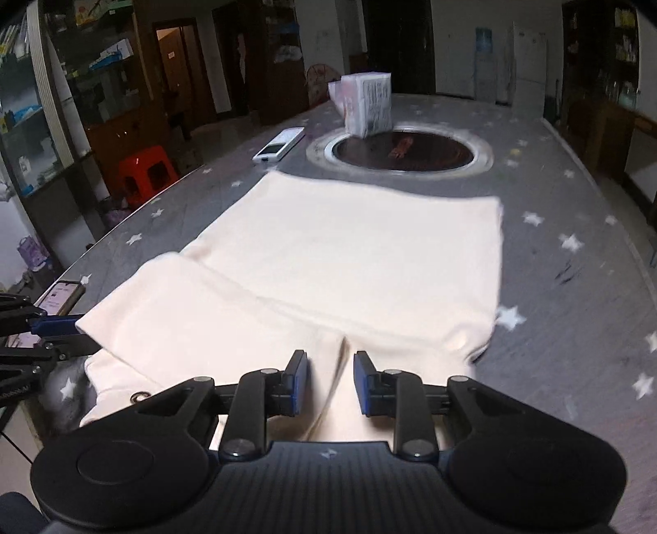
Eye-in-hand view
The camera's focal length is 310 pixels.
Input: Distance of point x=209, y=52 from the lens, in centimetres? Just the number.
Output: 343
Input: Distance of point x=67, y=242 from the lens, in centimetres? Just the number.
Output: 139
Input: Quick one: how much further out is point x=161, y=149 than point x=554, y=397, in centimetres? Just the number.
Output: 158
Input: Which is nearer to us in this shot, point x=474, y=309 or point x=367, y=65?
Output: point x=474, y=309
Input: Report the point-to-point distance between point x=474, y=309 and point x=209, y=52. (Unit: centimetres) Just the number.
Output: 521
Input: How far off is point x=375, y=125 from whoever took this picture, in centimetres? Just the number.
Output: 52
